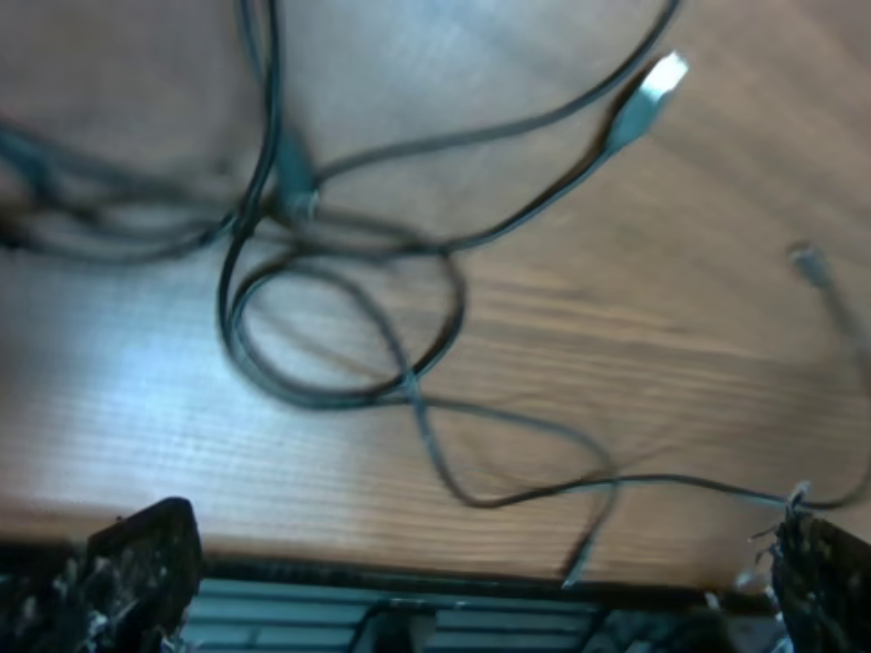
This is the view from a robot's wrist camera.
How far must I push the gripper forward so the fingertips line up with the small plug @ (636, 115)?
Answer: 0.215 m
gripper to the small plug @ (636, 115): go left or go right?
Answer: right
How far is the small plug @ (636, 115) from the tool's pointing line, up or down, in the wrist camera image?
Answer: 0.041 m up
